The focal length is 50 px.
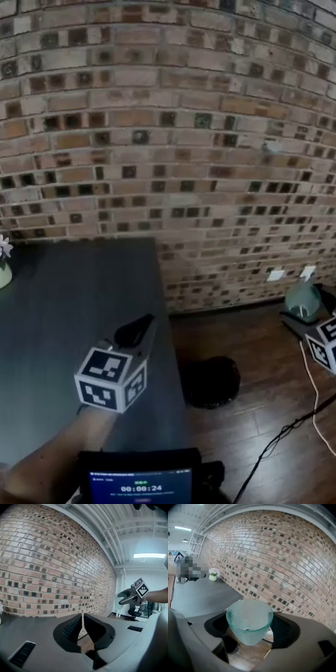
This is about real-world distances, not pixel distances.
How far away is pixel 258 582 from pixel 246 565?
0.917 ft

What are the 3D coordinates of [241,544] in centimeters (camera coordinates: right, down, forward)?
(-15.1, -63.4, 57.5)

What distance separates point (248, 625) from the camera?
0.104 m

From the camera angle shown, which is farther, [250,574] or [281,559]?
[250,574]

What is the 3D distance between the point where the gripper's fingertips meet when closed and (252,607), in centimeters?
1.9

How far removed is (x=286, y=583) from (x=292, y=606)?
0.975 ft

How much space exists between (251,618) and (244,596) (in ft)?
2.076

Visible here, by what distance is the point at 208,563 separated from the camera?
38.82 inches

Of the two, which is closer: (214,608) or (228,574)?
(214,608)

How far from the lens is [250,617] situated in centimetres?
10.2

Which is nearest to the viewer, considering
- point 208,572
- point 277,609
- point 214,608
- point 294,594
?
point 214,608

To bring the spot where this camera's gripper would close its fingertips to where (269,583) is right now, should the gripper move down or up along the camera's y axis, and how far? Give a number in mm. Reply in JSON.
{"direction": "up", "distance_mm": 101}

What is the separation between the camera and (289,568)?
0.441 metres

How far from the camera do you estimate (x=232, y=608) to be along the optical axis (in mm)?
85

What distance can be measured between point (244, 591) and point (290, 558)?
0.715 metres

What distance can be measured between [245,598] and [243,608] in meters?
0.646

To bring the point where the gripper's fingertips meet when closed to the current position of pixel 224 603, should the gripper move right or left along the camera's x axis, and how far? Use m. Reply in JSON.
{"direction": "left", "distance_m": 0.269}

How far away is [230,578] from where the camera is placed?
766 millimetres

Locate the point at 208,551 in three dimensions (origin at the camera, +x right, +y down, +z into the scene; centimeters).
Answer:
(-122.7, -102.7, 92.6)

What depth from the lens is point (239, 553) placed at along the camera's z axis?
613 millimetres

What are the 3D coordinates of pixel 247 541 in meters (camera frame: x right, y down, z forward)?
(-0.056, -0.642, 0.533)

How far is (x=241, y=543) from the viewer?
22.50 inches

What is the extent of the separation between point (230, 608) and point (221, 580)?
93.2cm

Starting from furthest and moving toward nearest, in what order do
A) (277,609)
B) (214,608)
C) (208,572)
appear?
(208,572), (277,609), (214,608)

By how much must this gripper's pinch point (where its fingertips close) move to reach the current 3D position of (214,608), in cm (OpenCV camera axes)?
(-31.9, 13.3, 25.2)

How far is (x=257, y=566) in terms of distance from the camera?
1.867 ft

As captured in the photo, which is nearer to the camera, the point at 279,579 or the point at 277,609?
the point at 279,579
